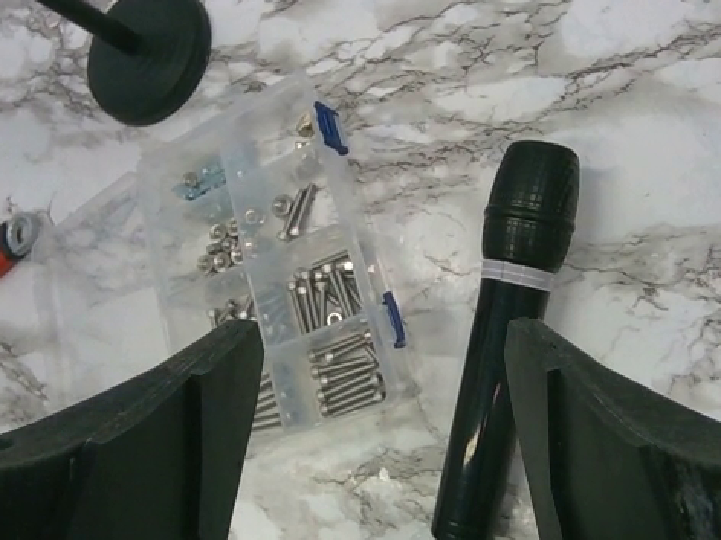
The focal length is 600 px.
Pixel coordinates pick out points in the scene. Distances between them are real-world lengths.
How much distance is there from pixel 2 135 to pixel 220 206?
26.0cm

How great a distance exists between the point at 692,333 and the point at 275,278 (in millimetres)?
235

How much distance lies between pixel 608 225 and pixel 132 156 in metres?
0.342

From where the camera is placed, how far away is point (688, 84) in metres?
0.290

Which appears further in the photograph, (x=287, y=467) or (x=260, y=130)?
(x=260, y=130)

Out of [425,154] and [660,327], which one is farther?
[425,154]

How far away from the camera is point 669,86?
0.294 meters

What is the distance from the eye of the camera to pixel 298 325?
363mm

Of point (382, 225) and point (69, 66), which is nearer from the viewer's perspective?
point (382, 225)

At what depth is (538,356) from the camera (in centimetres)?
11.7

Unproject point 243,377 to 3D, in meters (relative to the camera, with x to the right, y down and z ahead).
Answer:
(-0.026, 0.024, 0.135)

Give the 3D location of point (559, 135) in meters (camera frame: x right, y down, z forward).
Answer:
(0.108, -0.073, 0.317)

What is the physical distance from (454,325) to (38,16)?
1.520 feet

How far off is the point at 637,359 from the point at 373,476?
0.157 m

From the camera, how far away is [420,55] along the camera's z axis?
1.185 feet

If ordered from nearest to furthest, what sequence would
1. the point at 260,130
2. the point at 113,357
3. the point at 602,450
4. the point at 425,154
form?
1. the point at 602,450
2. the point at 425,154
3. the point at 260,130
4. the point at 113,357

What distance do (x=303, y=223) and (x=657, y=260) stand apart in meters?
0.207

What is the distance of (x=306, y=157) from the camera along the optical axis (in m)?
0.380

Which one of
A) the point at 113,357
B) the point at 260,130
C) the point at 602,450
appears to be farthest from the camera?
the point at 113,357

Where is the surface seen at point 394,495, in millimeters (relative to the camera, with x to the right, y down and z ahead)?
(19, 124, 332)

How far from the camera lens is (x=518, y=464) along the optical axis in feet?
0.999

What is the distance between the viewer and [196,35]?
432mm

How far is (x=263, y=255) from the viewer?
1.258 ft
